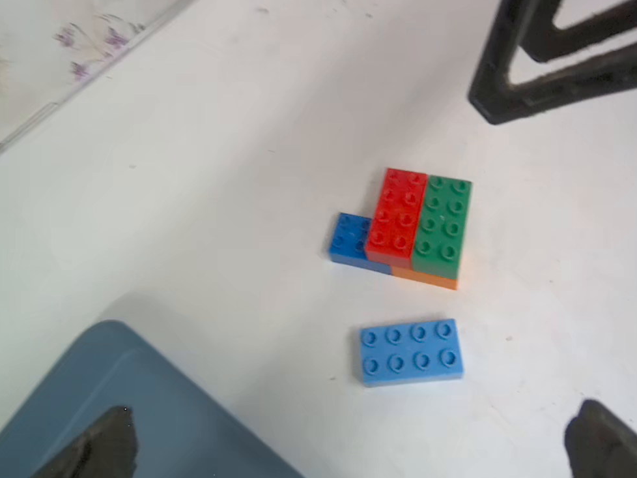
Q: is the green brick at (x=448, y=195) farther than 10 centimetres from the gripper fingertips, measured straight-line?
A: yes
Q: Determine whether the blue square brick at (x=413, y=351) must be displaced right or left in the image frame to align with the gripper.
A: left
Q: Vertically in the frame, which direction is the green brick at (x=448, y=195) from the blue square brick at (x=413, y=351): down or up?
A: up
